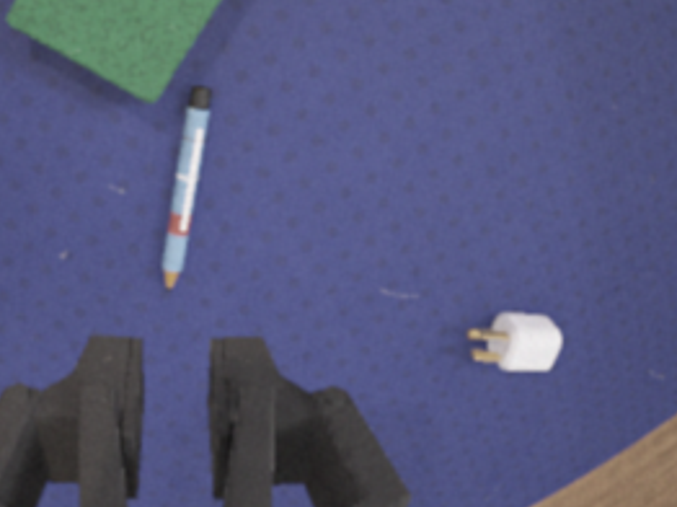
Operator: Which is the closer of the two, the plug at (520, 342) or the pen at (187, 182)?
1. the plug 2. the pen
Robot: 2
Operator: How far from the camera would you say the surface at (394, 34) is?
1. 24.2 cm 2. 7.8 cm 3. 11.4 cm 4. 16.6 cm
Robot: 1
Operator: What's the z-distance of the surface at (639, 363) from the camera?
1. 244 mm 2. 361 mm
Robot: 2
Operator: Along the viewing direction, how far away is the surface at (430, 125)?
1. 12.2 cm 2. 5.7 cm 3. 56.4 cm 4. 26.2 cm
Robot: 4
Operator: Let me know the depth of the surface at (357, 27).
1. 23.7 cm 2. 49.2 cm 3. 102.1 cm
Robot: 1
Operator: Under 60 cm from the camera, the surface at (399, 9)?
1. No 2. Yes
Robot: 2
